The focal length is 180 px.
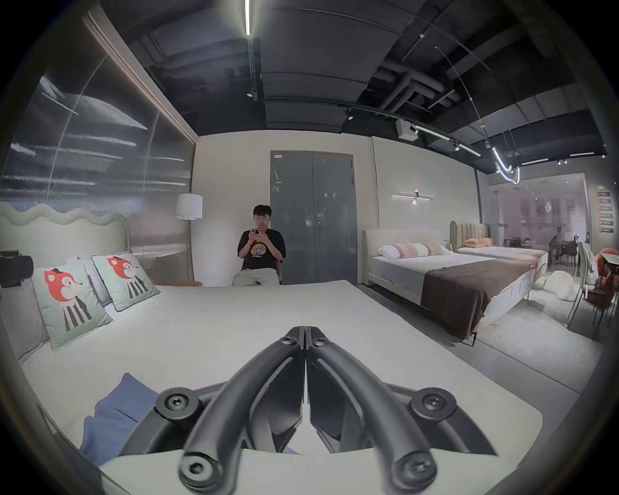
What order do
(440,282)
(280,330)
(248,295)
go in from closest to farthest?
(280,330) → (248,295) → (440,282)

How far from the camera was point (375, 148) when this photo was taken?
3045mm

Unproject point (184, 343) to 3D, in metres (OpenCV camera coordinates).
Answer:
(-0.456, 0.346, 0.511)

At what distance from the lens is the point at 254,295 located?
3.676 ft

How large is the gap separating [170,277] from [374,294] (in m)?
2.925

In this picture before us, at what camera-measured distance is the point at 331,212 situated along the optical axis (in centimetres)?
302.3

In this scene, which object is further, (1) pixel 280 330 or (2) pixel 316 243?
(2) pixel 316 243

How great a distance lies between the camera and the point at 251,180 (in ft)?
9.112

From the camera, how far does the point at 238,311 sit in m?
0.854

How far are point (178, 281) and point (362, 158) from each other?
364.9 cm

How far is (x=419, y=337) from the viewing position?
541mm

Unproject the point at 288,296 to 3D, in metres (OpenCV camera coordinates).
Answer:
(-0.128, 0.293, 1.101)

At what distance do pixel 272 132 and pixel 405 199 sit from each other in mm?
2771

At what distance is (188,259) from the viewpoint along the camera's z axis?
2511mm

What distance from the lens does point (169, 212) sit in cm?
201.4

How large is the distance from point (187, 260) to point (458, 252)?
5316mm

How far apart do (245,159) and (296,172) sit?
899mm

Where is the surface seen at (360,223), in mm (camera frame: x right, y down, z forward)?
(896, -440, 3106)

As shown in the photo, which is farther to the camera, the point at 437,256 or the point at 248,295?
the point at 437,256

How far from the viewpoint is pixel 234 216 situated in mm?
2760

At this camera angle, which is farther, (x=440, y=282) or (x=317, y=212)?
(x=317, y=212)

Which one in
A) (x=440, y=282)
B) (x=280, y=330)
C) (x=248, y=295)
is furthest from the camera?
(x=440, y=282)

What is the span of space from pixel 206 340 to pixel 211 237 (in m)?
2.503
